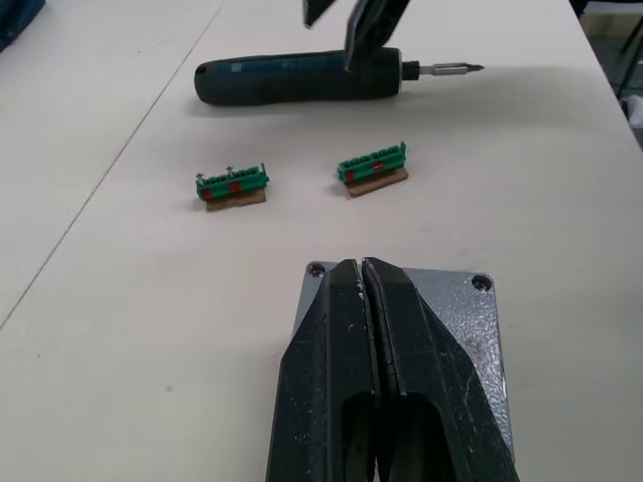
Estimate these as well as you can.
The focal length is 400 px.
[INFO] the spot at (94, 203) z distance from camera (centimeters): 28.9
[INFO] camera range to the spot at (215, 26) (centimeters): 45.1
[INFO] distance from camera to the spot at (305, 102) (centimeters): 34.0
[INFO] depth of the spot at (22, 56) (centimeters): 45.2
